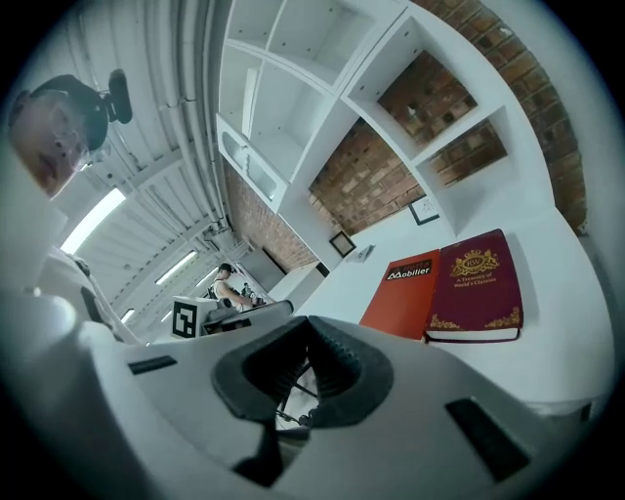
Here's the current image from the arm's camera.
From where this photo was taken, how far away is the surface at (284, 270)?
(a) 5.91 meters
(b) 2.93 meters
b
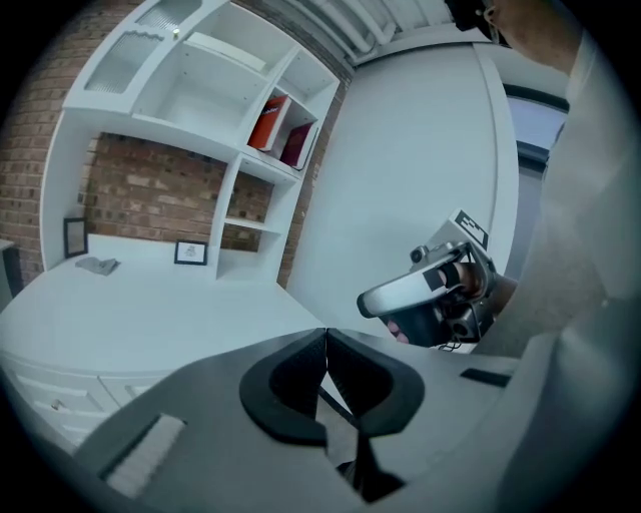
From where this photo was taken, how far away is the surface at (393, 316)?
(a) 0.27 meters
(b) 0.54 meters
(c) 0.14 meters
c
